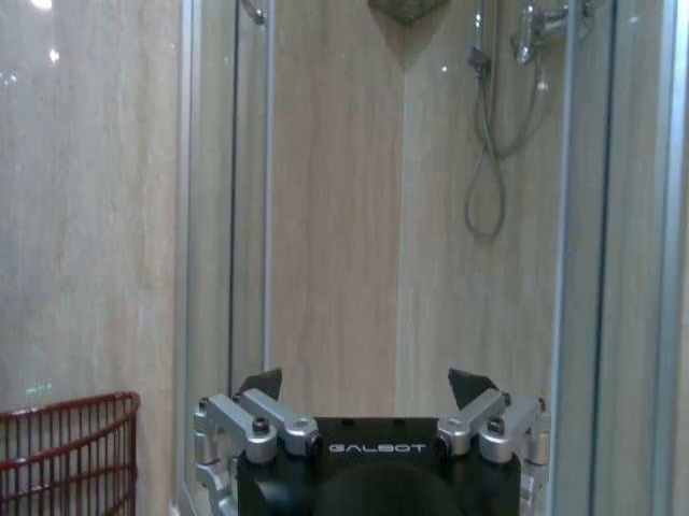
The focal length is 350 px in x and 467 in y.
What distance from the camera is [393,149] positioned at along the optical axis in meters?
1.431

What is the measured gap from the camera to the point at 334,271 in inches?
50.85

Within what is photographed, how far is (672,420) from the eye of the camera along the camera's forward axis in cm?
77.3

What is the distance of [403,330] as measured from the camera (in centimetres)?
142.7

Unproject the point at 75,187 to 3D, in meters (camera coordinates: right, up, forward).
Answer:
(-0.658, 0.133, 0.848)

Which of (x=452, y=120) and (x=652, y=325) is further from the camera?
(x=452, y=120)

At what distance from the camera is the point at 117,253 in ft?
2.954

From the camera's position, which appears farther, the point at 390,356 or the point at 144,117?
the point at 390,356

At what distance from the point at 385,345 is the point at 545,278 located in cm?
63.7

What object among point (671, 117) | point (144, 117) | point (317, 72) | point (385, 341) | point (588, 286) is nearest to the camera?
point (588, 286)

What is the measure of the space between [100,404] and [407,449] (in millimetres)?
1015

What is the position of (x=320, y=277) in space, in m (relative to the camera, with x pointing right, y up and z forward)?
(-0.094, -0.045, 1.257)

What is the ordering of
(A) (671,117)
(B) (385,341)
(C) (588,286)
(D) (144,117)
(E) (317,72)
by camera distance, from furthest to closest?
(B) (385,341) → (E) (317,72) → (D) (144,117) → (A) (671,117) → (C) (588,286)

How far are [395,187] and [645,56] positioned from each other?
0.811 m

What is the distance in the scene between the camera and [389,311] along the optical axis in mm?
1443

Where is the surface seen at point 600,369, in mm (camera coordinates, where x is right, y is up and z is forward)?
(414, -133, 565)

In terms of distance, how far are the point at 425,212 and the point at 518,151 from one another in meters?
0.374

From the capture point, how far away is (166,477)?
96.9 cm

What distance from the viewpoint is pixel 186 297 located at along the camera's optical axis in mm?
961

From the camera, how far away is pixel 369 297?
1.385 metres

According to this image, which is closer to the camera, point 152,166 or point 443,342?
point 152,166

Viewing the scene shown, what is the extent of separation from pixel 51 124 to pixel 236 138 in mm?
516

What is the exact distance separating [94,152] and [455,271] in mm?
1108
